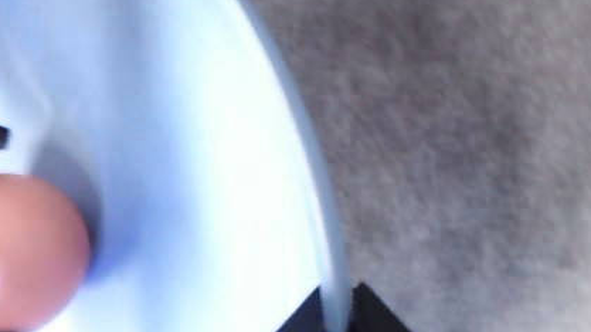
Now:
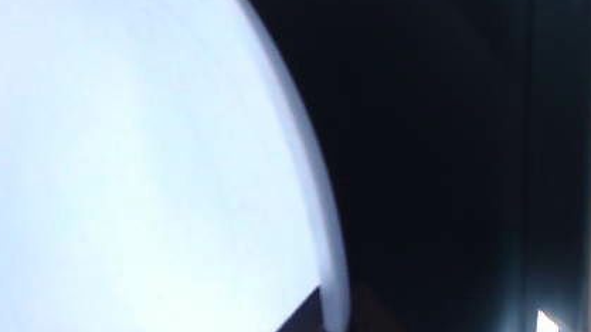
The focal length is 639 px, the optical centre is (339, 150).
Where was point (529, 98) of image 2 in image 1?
out of view
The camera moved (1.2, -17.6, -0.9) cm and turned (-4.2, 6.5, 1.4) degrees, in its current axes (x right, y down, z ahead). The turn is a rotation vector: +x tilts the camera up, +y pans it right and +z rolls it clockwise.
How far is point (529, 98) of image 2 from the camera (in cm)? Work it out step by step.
Same point in image 1: out of view, so can't triangulate
Depth ≈ 13.2 cm
